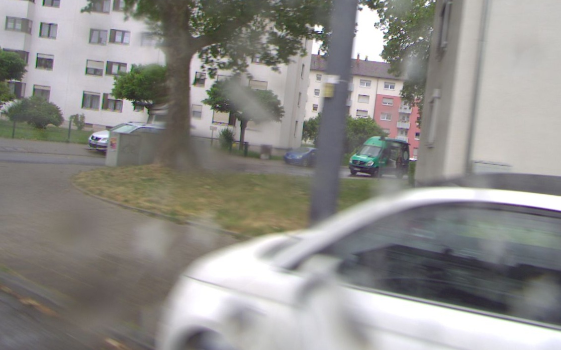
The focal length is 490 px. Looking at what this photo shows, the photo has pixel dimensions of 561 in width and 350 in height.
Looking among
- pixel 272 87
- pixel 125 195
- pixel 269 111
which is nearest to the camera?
pixel 125 195

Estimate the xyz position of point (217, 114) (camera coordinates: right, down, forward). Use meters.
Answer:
(-5.29, -5.13, 44.04)

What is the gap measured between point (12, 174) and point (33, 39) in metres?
40.6

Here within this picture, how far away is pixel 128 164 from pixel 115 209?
7.11 metres

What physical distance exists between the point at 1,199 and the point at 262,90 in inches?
1422

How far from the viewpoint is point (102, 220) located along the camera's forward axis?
784cm

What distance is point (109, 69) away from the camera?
45.9 metres

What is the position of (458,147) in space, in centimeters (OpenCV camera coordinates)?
(381, -57, 1008)

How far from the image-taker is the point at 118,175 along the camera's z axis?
41.6ft

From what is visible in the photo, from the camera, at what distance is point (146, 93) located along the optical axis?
101 ft

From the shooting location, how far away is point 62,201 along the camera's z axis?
30.0 ft

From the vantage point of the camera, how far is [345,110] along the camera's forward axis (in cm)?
696

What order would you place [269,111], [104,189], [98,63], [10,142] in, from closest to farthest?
[104,189], [10,142], [269,111], [98,63]

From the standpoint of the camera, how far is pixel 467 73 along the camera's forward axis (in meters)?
9.98

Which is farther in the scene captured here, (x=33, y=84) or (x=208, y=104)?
(x=33, y=84)

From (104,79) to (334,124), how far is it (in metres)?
43.9

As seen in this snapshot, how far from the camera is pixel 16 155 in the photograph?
63.8ft

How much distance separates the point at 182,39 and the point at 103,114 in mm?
34939

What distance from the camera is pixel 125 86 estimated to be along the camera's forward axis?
30639 mm

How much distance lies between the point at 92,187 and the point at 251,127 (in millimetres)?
34001

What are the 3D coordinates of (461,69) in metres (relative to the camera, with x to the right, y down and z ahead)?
(3.87, -2.18, 10.00)

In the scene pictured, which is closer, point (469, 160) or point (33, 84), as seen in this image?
point (469, 160)

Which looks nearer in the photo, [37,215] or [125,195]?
[37,215]
